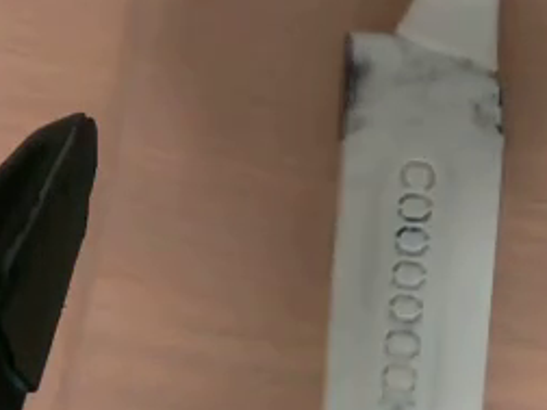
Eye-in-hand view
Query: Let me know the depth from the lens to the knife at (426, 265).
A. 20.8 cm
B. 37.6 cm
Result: A
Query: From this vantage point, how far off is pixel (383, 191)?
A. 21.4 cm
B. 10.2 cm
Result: A
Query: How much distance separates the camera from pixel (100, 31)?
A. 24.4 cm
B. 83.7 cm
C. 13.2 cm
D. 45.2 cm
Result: A
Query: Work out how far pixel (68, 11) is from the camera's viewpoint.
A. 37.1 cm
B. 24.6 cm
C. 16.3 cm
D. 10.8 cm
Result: B
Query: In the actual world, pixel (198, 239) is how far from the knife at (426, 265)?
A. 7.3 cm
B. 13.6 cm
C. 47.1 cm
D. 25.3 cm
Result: A
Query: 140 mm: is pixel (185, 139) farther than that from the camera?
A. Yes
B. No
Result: A
